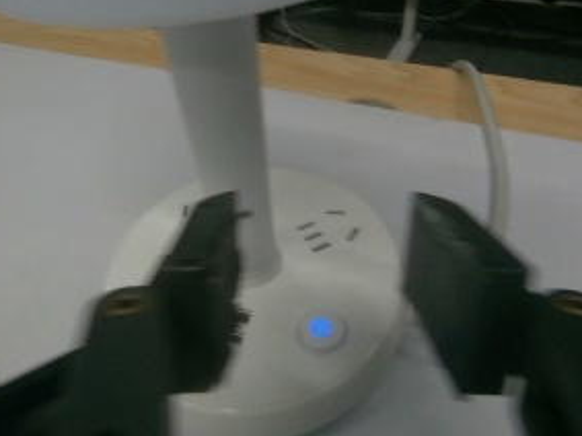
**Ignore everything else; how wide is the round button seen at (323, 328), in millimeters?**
That'd be about 15 millimeters.

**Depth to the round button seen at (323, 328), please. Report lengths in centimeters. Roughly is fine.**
Somewhere near 15 centimeters.

